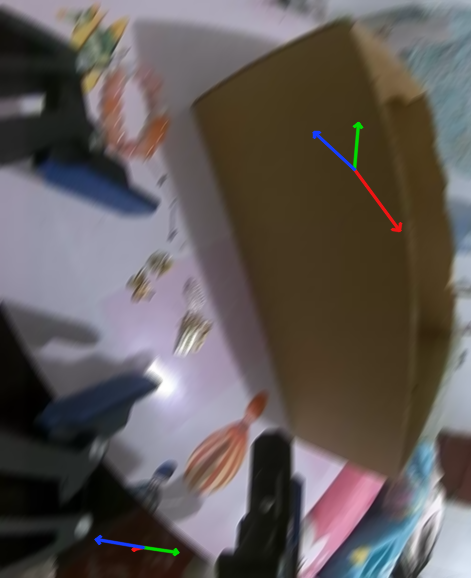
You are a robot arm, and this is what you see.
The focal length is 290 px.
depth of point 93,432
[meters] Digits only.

0.069

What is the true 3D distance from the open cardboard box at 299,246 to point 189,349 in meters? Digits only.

0.087

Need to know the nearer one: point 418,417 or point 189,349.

point 189,349

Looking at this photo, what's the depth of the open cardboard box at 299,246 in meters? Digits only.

0.149

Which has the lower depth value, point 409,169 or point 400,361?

point 400,361

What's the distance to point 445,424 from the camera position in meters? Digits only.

2.187

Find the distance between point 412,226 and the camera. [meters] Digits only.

0.280

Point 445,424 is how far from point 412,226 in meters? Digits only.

3.154

